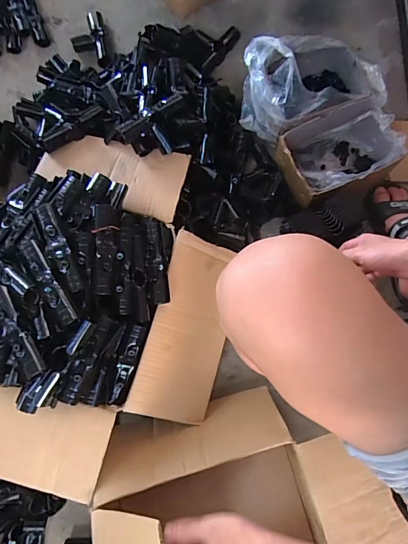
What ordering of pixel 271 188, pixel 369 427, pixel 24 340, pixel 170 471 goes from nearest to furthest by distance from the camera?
pixel 369 427 < pixel 24 340 < pixel 170 471 < pixel 271 188

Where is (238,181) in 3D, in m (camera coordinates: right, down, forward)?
(0.070, -0.182, 0.757)

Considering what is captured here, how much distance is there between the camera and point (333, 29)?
2.808 feet

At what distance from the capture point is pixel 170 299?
62.3 centimetres

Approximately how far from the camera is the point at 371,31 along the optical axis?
876mm

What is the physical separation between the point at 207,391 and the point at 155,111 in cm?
48.8

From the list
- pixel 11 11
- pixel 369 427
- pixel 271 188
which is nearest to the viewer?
pixel 369 427

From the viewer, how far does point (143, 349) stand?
1.960 feet

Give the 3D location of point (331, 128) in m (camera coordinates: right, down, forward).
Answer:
(0.254, -0.287, 0.750)

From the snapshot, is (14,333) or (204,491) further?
(204,491)

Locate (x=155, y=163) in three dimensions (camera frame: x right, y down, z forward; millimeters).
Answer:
(-88, -195, 681)

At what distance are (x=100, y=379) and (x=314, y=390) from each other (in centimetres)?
36.8

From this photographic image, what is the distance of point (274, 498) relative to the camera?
0.66 meters

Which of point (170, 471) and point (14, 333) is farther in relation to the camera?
point (170, 471)

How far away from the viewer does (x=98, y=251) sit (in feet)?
1.82

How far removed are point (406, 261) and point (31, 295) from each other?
20.27 inches

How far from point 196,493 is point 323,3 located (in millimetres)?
1104

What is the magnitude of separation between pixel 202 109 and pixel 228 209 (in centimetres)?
18.4

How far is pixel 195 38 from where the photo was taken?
0.85 metres

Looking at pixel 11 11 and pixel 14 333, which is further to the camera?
pixel 11 11

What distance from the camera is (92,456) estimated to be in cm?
56.4

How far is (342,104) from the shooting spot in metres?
0.72

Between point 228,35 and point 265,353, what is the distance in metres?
0.81
